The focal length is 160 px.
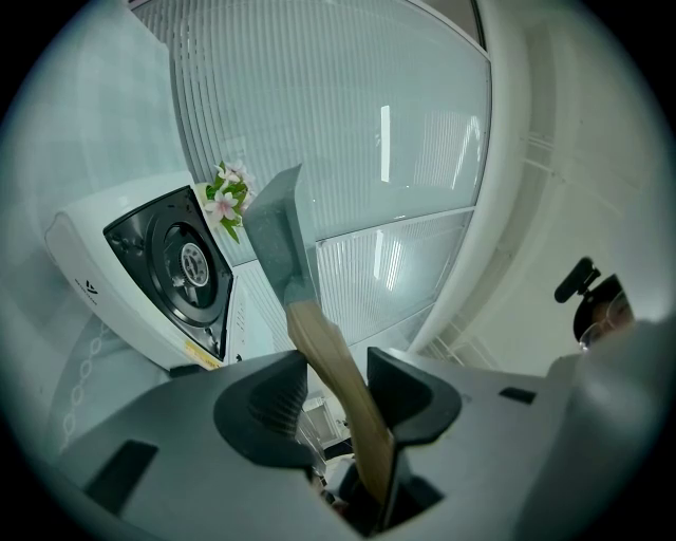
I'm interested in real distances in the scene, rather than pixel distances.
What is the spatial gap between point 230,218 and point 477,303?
3283 mm

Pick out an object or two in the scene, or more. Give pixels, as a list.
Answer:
- pan (276, 239)
- stove (100, 284)
- handle (326, 355)

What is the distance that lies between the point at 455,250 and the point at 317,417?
119.22 inches

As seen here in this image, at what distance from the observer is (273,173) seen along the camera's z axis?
0.45m

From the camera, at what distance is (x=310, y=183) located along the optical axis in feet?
1.67

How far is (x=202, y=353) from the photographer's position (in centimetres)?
14.8

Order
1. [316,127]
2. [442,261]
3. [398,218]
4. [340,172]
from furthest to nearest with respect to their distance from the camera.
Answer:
[442,261] → [398,218] → [340,172] → [316,127]

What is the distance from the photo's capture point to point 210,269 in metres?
0.24

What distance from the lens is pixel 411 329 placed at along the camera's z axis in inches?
74.04

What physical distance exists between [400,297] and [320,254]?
0.85m

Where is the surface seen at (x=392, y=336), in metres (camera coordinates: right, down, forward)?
(0.615, 0.765, 1.700)

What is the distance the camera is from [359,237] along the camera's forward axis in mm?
721

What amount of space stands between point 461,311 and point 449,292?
1.40 m

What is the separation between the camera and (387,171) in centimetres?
58.6

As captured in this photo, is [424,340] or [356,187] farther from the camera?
[424,340]

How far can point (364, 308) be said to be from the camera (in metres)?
1.10

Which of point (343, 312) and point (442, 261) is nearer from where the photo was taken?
point (343, 312)

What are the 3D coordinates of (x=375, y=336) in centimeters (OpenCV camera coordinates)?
(36.2, 65.9, 148.5)
